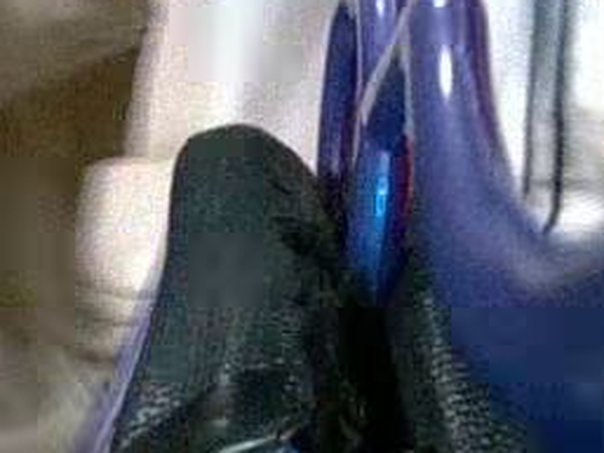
If I'm looking through this camera, how far away is pixel (x=384, y=226) (centimeters)? Number only. 7.9
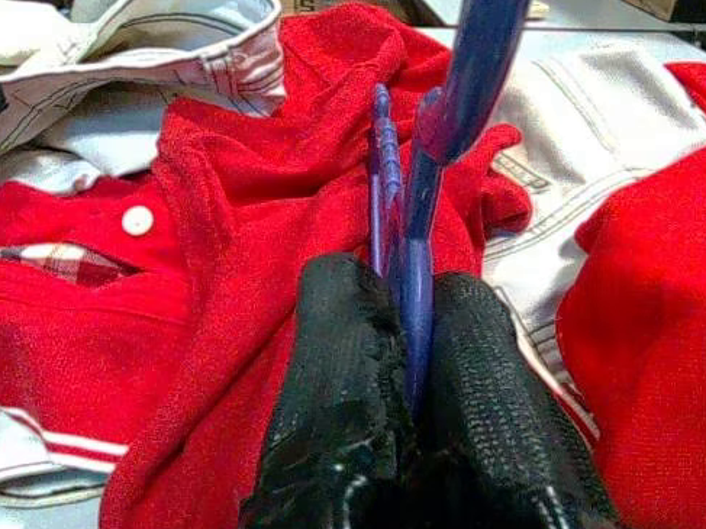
If I'm looking through this camera, how far away is pixel (x=700, y=525) (centimeters)? Number only. 15.5
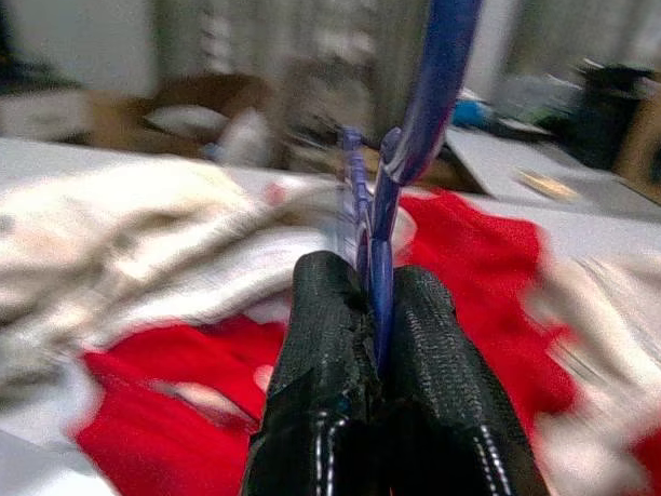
If I'm looking through this camera, how far away is pixel (x=105, y=219) (centimeters)? Number only. 30.5
